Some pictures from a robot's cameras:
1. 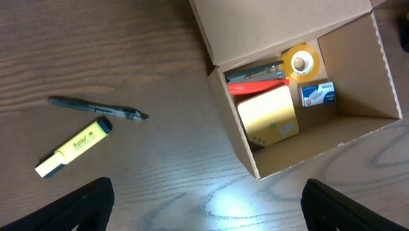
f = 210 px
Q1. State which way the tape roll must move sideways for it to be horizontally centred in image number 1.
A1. Left.

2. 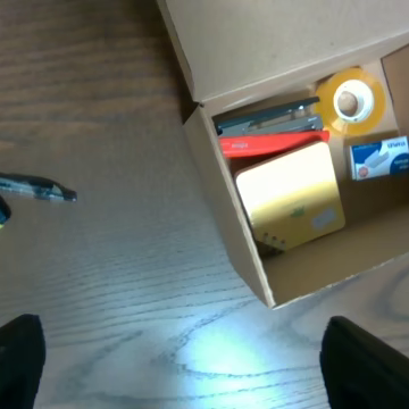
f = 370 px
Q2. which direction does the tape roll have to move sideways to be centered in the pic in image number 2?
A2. Left.

